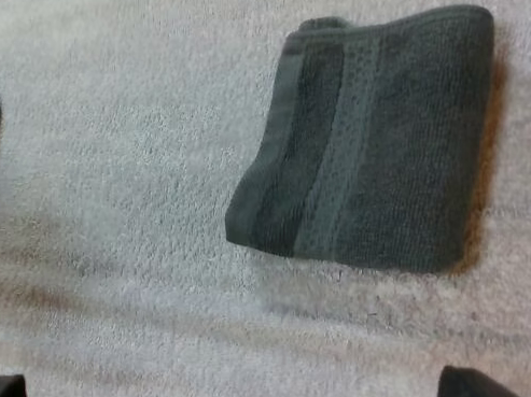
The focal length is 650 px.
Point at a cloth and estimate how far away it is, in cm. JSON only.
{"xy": [182, 355], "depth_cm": 41.9}
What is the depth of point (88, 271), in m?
0.483
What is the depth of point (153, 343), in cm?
43.4
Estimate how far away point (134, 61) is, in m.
0.516
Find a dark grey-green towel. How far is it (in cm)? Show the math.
Location: (360, 178)
Edges: (340, 261), (377, 25)
Size in pixels = √((377 − 340)² + (261 − 25)²) = 239 px
Physical size ≈ 14.0 cm
Depth = focal length × physical size ÷ size in pixels = 650 × 14.0 ÷ 239 = 38.1 cm
